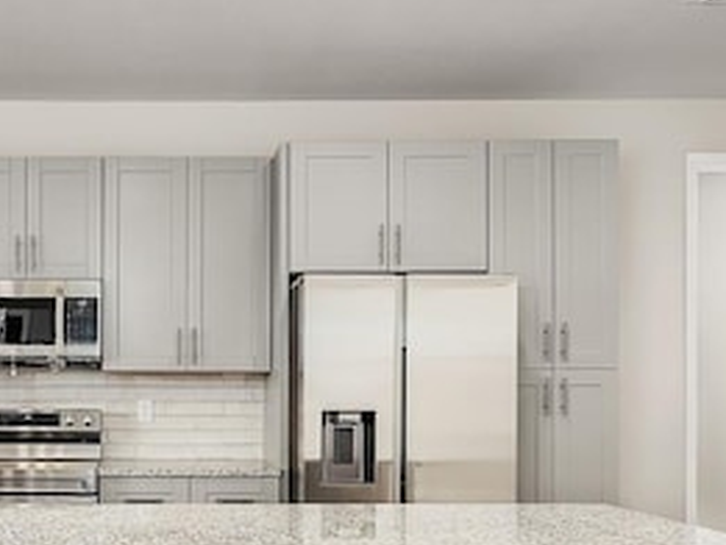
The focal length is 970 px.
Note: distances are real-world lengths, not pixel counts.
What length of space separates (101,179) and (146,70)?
1.80ft

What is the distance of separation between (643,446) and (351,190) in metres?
2.03

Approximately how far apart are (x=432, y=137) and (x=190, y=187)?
1.28 m

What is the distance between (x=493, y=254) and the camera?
4633mm

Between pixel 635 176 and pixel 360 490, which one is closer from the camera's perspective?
pixel 360 490

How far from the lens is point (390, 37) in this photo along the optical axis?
164 inches

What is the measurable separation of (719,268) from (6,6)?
186 inches

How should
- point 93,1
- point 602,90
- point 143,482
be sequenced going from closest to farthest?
point 93,1 → point 143,482 → point 602,90

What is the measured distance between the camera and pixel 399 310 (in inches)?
169

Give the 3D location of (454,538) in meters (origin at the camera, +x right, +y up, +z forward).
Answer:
(0.21, -0.62, 2.30)

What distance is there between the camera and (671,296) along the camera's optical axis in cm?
535

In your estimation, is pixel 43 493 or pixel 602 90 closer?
pixel 43 493

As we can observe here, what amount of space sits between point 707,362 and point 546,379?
231cm

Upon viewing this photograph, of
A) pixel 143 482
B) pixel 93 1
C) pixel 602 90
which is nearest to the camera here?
pixel 93 1

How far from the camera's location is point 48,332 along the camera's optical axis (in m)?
4.37

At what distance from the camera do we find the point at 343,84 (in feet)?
15.6

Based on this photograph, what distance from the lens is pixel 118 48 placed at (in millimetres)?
4069

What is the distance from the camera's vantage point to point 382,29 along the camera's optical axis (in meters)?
4.07

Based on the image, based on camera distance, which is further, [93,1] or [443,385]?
[443,385]

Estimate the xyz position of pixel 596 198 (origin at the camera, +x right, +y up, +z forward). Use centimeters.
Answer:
(102, 32, 478)

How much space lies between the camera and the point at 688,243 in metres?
5.35

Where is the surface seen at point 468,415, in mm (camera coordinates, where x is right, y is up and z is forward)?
(433, -621, 4302)

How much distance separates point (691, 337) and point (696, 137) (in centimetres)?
102
